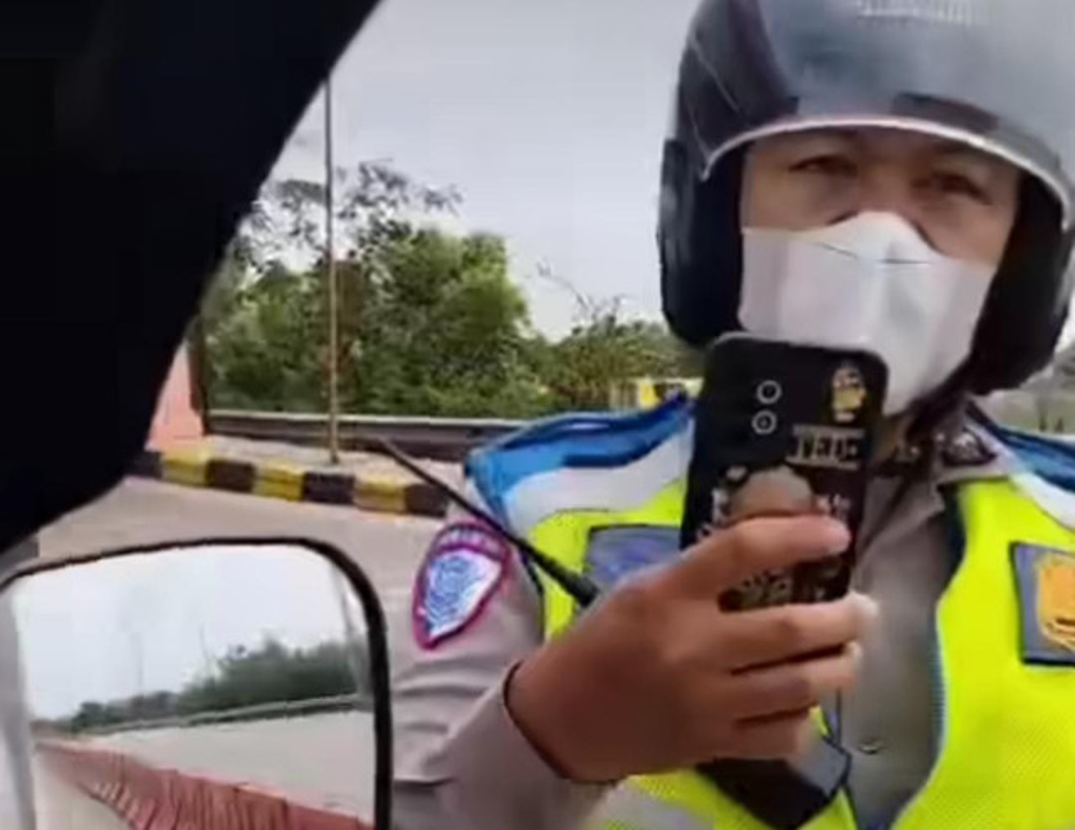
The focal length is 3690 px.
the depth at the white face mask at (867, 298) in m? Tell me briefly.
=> Looks like 2.02 meters.
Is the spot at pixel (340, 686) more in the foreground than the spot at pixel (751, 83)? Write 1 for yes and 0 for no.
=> 1
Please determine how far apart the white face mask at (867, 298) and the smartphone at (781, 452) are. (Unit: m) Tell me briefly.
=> 0.16 meters
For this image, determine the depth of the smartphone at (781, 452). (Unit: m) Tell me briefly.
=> It's 1.90 meters away.
